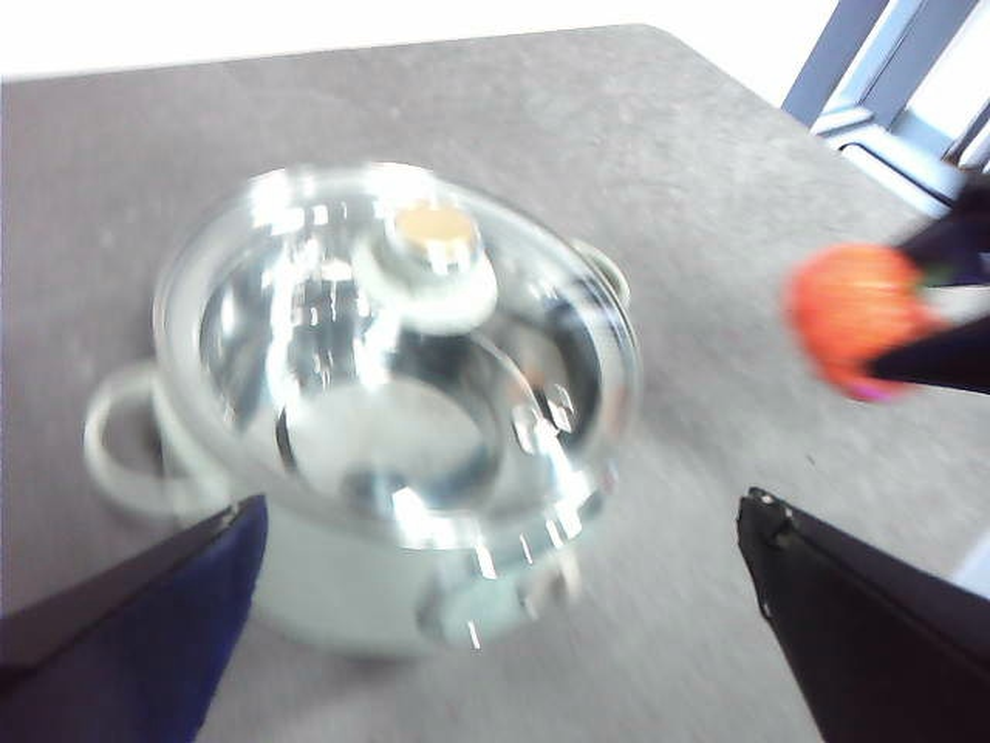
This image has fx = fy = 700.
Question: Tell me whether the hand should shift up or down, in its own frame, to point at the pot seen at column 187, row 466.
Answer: Down

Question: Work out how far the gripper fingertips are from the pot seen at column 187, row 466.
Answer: 212 millimetres

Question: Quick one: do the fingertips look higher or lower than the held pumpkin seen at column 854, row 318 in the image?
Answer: Lower

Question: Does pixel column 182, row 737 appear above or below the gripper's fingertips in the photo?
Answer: Below

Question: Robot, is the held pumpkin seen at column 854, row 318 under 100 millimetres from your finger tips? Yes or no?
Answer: No

